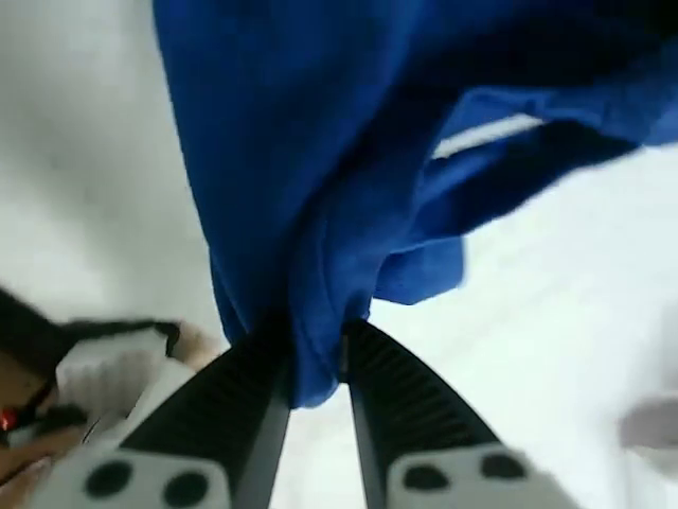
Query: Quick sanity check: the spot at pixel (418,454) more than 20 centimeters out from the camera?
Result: No
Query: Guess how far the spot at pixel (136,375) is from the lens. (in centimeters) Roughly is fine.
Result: Its depth is about 24 centimeters.
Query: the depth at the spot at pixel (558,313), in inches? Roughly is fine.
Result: I'd estimate 8 inches.
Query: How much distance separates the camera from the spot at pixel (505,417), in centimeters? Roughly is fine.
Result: It's roughly 25 centimeters from the lens.
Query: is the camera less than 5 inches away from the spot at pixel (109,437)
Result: No
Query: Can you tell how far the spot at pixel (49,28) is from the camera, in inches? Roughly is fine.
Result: Roughly 7 inches.
